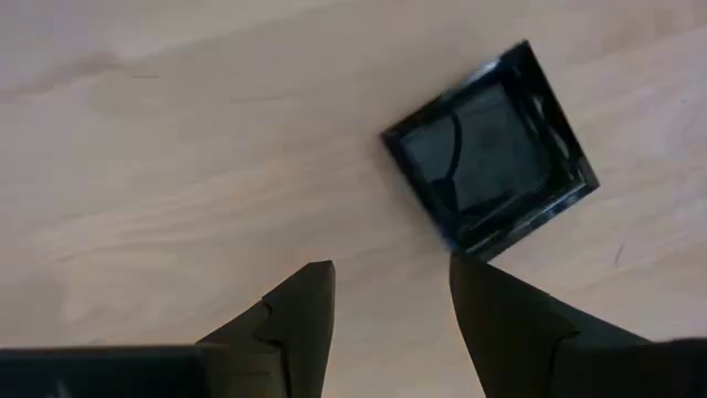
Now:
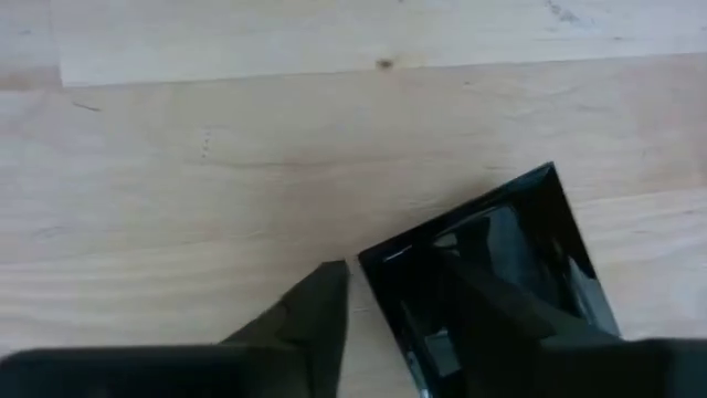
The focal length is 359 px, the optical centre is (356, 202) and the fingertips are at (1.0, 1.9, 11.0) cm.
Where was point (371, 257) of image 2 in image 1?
[392, 135]
